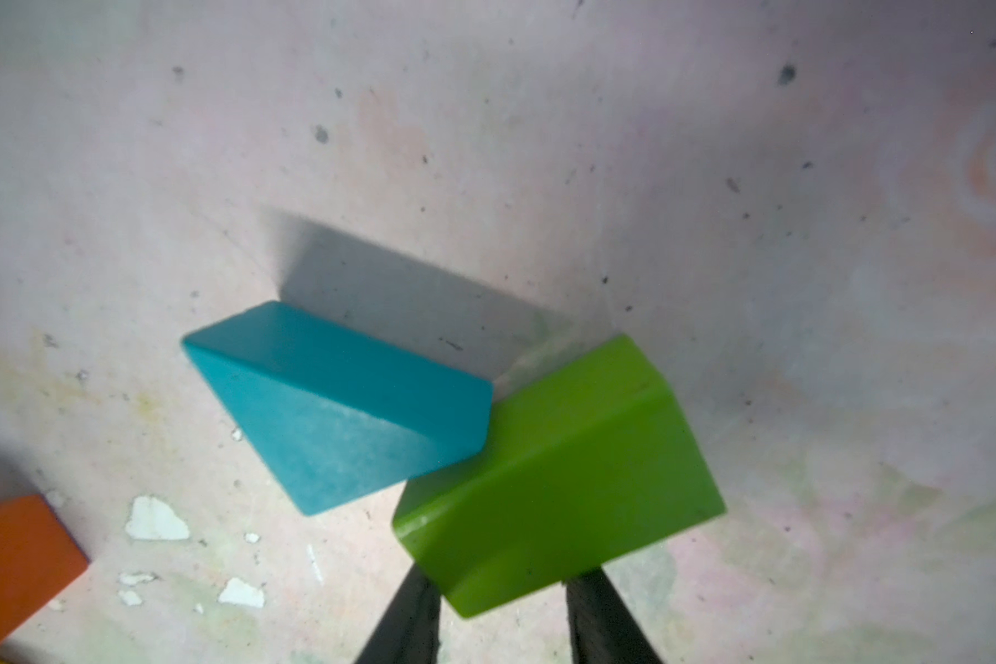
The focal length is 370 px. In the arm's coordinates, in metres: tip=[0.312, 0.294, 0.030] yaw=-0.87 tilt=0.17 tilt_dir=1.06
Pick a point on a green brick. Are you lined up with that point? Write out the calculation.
Green brick: pixel (557, 477)
Going straight down, the gripper lands at: (494, 552)
Gap right in the picture ≈ 0.012 m
Gap up in the picture ≈ 0.033 m
Picture right, in the arm's axes = (cos(yaw), sin(yaw)) = (cos(-0.87), sin(-0.87)) = (0.645, -0.764)
Picture up, in the arm's axes = (-sin(yaw), cos(yaw)) = (0.764, 0.645)
Move = gap right · picture right + gap up · picture up = 0.012 · (0.645, -0.764) + 0.033 · (0.764, 0.645) = (0.033, 0.012) m
Goal = tip + move = (0.312, 0.294) + (0.033, 0.012) = (0.345, 0.306) m
Length of the move = √(0.033² + 0.012²) = 0.035 m
Lined up (within 0.02 m)? 0.035 ≥ 0.02, so no
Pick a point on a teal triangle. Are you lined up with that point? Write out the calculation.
Teal triangle: pixel (339, 408)
Going straight down, the gripper lands at: (494, 552)
Gap right in the picture ≈ -0.028 m
Gap up in the picture ≈ 0.044 m
Picture right, in the arm's axes = (cos(yaw), sin(yaw)) = (cos(-0.87), sin(-0.87)) = (0.645, -0.764)
Picture up, in the arm's axes = (-sin(yaw), cos(yaw)) = (0.764, 0.645)
Move = gap right · picture right + gap up · picture up = -0.028 · (0.645, -0.764) + 0.044 · (0.764, 0.645) = (0.016, 0.050) m
Goal = tip + move = (0.312, 0.294) + (0.016, 0.050) = (0.328, 0.344) m
Length of the move = √(0.016² + 0.050²) = 0.052 m
Lined up (within 0.02 m)? 0.052 ≥ 0.02, so no
